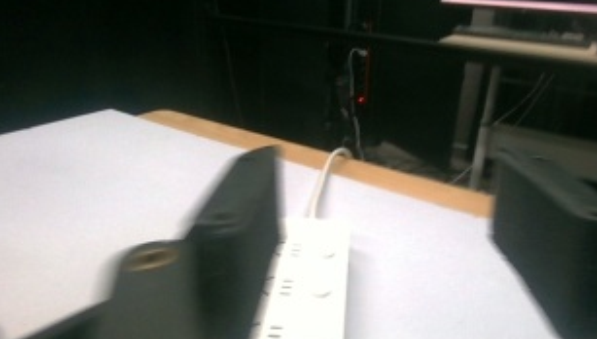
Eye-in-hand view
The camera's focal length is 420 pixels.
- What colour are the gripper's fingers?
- Black or dark grey
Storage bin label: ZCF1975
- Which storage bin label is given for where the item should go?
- ZCF1975
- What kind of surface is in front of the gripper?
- A white tabletop with a wood-coloured edge
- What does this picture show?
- A white power strip with its cord lies on a white-topped table between the dark fingers of a gripper, with a dim room behind.
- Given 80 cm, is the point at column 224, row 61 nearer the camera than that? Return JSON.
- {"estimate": false}
